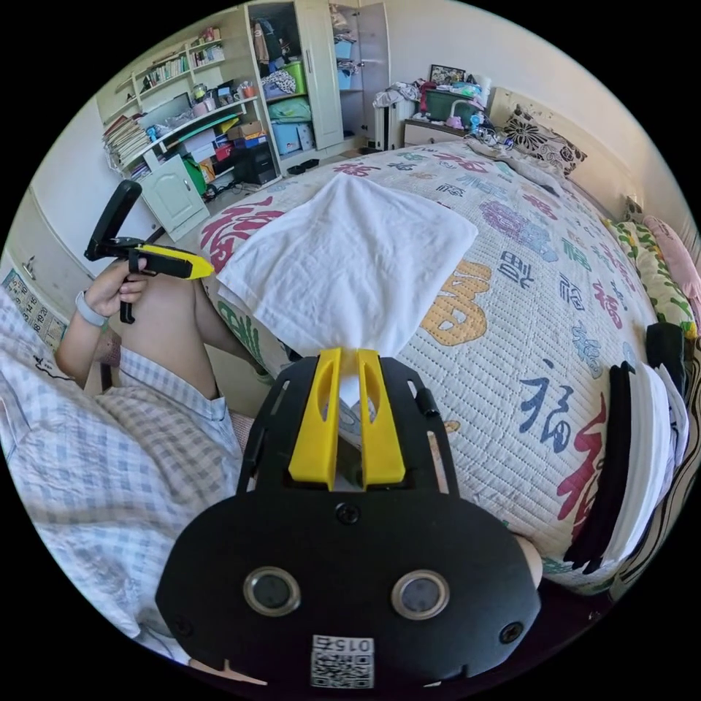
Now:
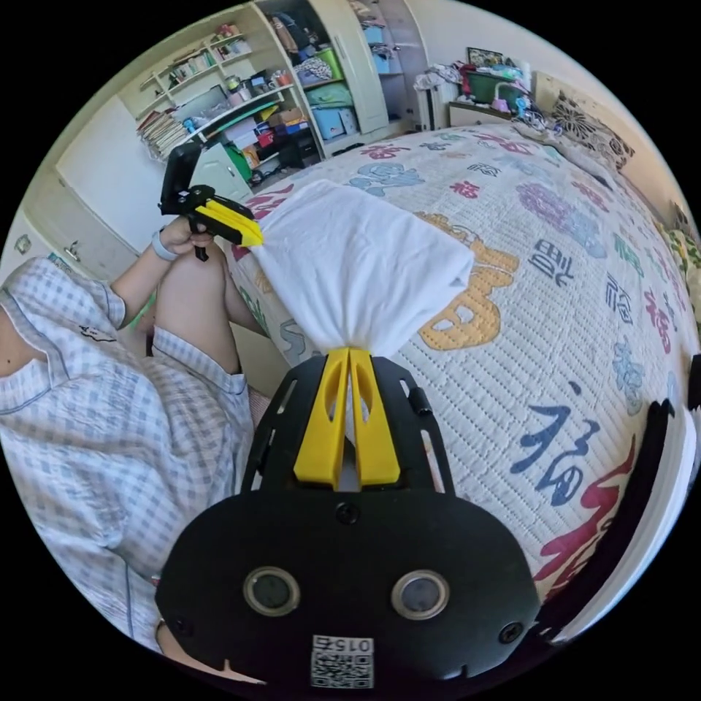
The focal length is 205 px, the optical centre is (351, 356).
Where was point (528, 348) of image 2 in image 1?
[509, 338]
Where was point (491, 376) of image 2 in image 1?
[489, 362]
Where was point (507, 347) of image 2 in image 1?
[495, 339]
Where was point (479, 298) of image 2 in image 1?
[466, 302]
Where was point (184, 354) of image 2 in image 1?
[158, 380]
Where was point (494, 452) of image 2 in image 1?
[505, 419]
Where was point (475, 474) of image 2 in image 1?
[495, 439]
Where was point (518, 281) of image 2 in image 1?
[493, 287]
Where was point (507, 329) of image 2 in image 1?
[491, 325]
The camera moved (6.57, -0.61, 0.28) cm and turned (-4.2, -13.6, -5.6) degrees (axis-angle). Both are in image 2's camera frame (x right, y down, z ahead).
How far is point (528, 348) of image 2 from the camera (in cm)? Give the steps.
In image 1: (509, 338)
Lens distortion: too large to triangulate
Depth by eye ~ 13.7 cm
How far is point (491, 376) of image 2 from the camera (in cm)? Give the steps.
In image 1: (489, 362)
Lens distortion: too large to triangulate
Depth by eye ~ 13.9 cm
